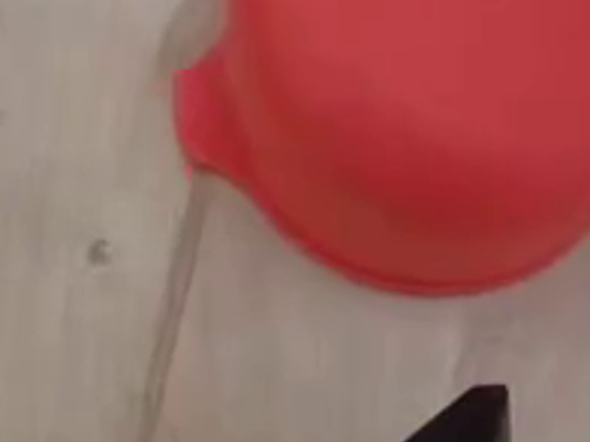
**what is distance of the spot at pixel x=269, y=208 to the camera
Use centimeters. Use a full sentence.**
The distance from the camera to the spot at pixel x=269, y=208 is 16.2 cm.

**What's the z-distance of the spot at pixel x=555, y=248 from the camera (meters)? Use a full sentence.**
Seen from the camera, the spot at pixel x=555, y=248 lies at a depth of 0.147 m.

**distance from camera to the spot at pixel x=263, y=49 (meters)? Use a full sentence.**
The estimated depth of the spot at pixel x=263, y=49 from the camera is 0.132 m.

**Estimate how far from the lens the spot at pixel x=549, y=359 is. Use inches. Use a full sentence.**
The spot at pixel x=549, y=359 lies at roughly 6.4 in from the camera.

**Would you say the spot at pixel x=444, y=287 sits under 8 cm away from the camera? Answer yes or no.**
No

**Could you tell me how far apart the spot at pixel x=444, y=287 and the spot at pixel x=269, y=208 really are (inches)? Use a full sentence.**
The spot at pixel x=444, y=287 and the spot at pixel x=269, y=208 sit about 1.2 in from each other.

